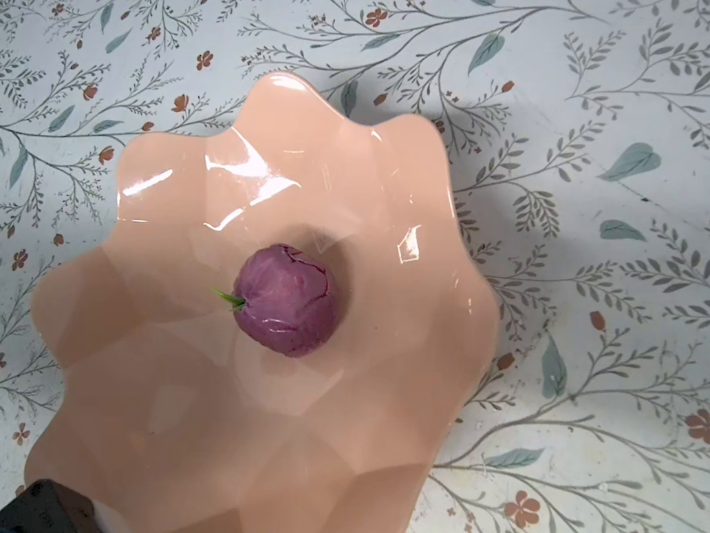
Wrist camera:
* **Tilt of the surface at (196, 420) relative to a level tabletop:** 24 degrees
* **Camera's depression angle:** 60 degrees
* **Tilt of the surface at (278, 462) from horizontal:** 28 degrees
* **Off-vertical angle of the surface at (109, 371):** 50 degrees
